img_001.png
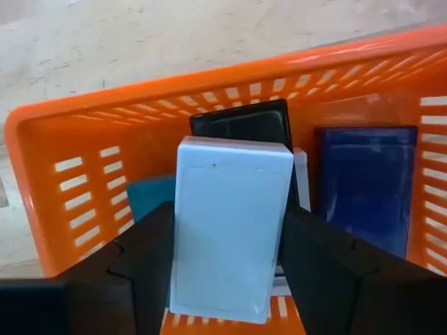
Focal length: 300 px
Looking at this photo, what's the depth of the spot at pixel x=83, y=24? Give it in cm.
~13.6 cm
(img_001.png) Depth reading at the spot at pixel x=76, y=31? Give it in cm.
~13.7 cm
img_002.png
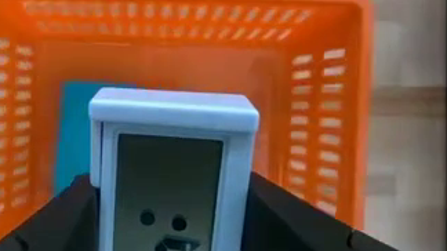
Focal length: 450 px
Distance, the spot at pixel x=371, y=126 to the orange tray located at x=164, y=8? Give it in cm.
~12.5 cm
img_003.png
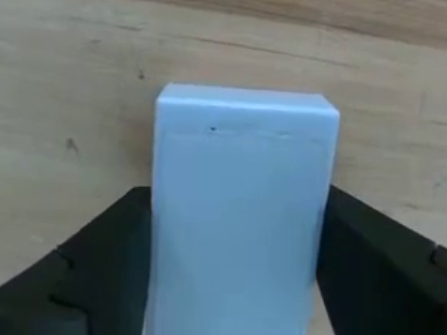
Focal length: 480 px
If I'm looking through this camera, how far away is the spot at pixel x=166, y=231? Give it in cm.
~9.8 cm
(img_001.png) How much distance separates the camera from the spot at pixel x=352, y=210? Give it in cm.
~12.4 cm
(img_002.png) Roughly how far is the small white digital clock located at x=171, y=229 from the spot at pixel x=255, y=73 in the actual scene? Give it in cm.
~14.5 cm
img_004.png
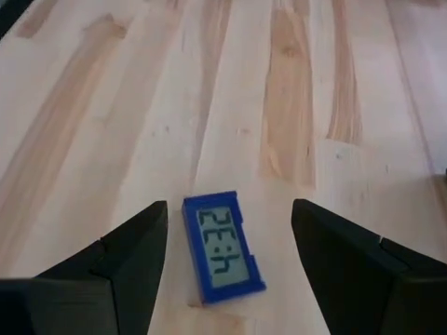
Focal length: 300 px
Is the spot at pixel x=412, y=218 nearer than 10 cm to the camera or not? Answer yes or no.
No
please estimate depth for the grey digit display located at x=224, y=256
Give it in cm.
~17.5 cm
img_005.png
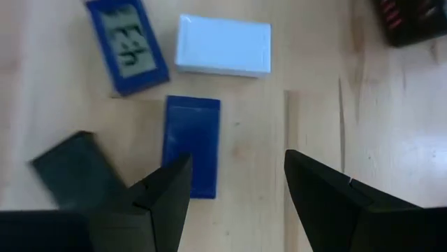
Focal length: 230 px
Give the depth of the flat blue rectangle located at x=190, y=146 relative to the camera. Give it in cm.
~13.8 cm
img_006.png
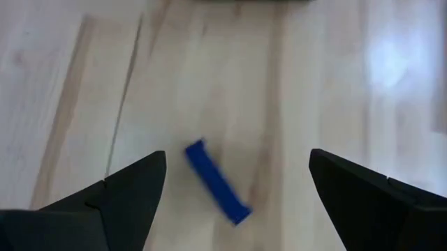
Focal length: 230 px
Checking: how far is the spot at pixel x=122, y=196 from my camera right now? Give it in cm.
~6.8 cm
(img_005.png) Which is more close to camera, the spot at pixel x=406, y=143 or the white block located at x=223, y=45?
The white block located at x=223, y=45
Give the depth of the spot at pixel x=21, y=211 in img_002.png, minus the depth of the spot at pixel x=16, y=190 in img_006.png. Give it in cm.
3.9 cm
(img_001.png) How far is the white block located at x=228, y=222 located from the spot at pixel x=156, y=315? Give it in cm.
~3.5 cm
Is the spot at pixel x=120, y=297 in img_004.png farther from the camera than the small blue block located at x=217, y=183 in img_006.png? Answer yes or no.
No
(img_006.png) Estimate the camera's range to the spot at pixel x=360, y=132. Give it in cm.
~23.2 cm
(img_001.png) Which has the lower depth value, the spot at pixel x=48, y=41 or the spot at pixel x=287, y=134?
The spot at pixel x=287, y=134
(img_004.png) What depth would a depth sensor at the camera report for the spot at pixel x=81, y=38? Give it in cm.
~26.8 cm
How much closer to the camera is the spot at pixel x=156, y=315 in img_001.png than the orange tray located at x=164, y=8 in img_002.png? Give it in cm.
10.4 cm
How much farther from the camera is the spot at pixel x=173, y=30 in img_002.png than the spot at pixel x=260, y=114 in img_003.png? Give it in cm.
12.0 cm
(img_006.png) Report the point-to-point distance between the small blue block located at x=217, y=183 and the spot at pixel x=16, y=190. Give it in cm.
~14.3 cm
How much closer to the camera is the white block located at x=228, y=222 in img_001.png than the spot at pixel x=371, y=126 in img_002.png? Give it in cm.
14.7 cm
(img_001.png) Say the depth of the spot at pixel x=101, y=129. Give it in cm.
~12.1 cm
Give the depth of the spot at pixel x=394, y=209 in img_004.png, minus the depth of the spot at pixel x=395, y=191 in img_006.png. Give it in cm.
16.1 cm
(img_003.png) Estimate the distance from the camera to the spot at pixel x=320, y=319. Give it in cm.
~12.4 cm
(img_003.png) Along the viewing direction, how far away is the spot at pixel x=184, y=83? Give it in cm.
~10.4 cm
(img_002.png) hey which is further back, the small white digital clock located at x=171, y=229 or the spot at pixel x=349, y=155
The spot at pixel x=349, y=155
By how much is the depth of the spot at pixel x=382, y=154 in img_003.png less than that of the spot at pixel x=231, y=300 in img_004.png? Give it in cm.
6.5 cm
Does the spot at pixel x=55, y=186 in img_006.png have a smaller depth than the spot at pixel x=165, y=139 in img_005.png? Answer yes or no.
No
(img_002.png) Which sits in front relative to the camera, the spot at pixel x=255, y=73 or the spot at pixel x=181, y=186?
The spot at pixel x=181, y=186
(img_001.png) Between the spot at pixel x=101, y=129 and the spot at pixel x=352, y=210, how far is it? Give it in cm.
~10.6 cm
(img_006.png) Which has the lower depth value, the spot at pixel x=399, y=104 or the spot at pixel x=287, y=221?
The spot at pixel x=287, y=221
